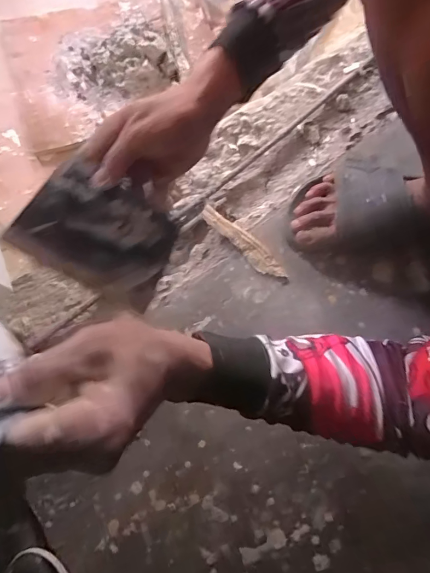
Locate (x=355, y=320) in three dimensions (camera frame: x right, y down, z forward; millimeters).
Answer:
(193, 47, 558)

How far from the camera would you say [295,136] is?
2.009ft

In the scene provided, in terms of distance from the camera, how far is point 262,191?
0.58 meters

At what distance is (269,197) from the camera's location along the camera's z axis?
0.58m

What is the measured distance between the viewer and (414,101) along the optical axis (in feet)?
1.08

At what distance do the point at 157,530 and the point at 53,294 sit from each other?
13.04 inches

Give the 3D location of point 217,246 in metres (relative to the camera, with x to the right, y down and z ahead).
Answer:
(0.000, -0.057, 0.547)

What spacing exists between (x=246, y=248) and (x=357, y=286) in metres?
0.17

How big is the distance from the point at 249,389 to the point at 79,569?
0.37m

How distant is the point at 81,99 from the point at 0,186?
0.27 meters

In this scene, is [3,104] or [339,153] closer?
[339,153]

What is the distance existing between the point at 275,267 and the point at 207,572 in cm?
39.5

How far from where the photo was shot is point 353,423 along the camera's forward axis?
30.6 centimetres

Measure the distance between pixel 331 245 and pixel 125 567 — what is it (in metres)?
0.49

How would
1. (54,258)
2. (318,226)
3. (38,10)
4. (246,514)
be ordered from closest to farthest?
1. (54,258)
2. (246,514)
3. (318,226)
4. (38,10)

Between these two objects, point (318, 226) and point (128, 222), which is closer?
point (128, 222)

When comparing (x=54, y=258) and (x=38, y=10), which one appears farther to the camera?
(x=38, y=10)

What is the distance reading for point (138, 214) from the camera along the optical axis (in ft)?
1.17

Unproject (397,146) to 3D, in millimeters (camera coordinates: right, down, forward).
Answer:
(271, -212, 604)

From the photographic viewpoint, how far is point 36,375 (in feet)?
0.66

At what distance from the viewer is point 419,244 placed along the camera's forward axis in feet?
1.93

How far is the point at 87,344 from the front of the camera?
21.3cm

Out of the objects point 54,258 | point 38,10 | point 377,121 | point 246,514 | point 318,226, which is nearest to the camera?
point 54,258
